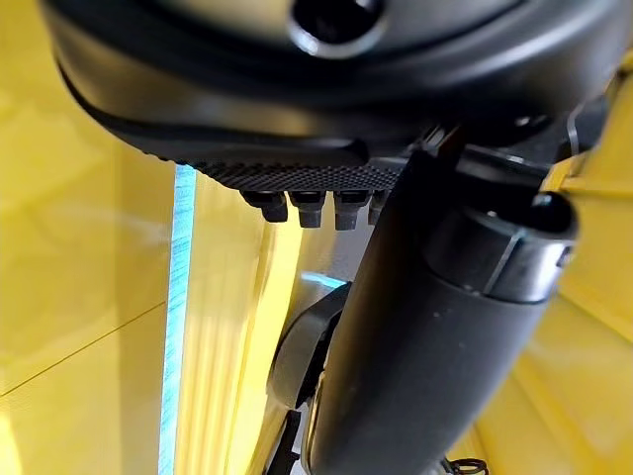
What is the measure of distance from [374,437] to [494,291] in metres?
0.052

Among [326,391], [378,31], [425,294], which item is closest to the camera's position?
[378,31]

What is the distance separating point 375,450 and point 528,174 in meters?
0.079

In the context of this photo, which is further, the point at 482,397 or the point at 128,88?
the point at 482,397

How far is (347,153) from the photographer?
61 mm

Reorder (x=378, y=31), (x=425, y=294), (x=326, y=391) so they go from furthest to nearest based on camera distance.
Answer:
(x=326, y=391) > (x=425, y=294) > (x=378, y=31)

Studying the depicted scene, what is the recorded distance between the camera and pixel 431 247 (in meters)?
0.060

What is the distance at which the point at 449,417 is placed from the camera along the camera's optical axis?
72 millimetres

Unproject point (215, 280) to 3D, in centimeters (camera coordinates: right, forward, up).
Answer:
(-9.8, 25.3, -2.7)

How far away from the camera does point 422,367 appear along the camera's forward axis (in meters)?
0.067

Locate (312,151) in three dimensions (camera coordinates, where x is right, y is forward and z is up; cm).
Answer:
(-0.4, 6.0, 2.0)

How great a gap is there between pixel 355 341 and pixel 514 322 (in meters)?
0.036

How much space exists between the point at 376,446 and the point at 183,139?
0.090m

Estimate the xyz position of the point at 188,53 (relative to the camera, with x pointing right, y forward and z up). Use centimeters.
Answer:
(-2.1, 4.5, 2.9)

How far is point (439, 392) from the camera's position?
6.9cm

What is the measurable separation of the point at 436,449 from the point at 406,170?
7.3cm

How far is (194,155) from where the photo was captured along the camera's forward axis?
0.226ft

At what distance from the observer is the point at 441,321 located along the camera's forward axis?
2.48 inches

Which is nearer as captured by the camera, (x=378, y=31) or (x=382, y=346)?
(x=378, y=31)

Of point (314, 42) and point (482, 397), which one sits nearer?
point (314, 42)

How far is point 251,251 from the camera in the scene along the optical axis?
0.808 ft

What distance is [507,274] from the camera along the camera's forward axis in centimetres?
5.6

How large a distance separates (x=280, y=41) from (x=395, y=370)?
0.222 feet
